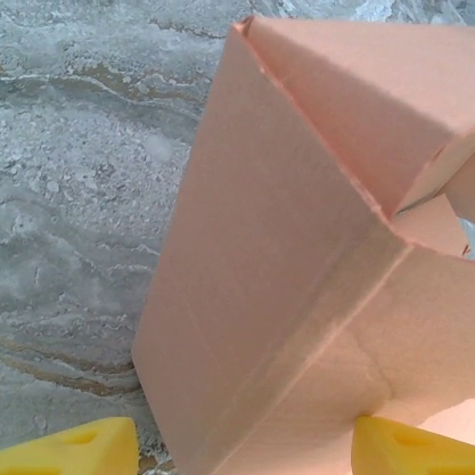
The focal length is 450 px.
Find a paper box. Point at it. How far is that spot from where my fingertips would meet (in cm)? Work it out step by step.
Where the fingertips would meet: pixel (244, 442), depth ≈ 9.3 cm
Paper box: pixel (317, 301), depth ≈ 6.2 cm
Ahead = object depth − fingertip depth = 6.2 − 9.3 = -3.1 cm
Right of the fingertips ≈ 1.0 cm
Down from the fingertips ≈ -3.1 cm
Total distance = √(ahead² + right² + down²) = √((-3.1)² + 1.0² + (-3.1)²) = 4.5 cm
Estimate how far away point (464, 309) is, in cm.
6.5
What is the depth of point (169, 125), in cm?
18.4
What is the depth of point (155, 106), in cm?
18.4
